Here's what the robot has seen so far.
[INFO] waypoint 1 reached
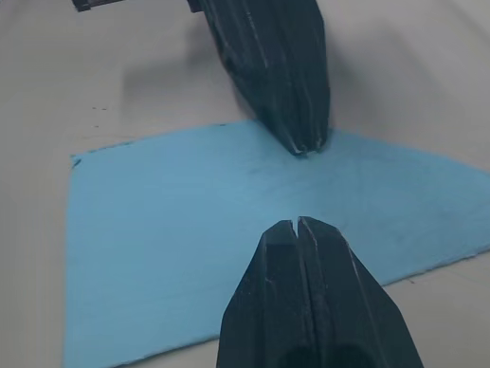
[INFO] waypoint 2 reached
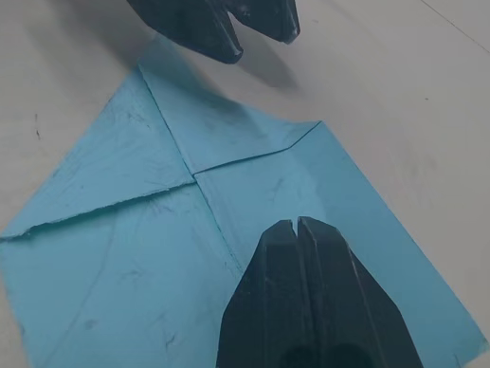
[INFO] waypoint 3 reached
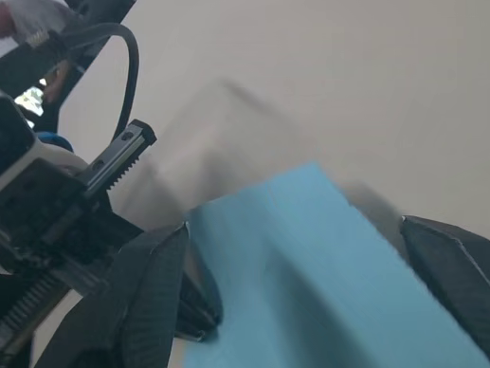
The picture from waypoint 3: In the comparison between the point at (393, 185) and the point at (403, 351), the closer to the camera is the point at (403, 351).
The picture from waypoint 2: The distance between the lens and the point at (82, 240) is 90 millimeters.
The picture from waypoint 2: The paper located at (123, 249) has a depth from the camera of 94 millimeters.
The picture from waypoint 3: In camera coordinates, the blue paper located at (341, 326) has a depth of 89 millimeters.
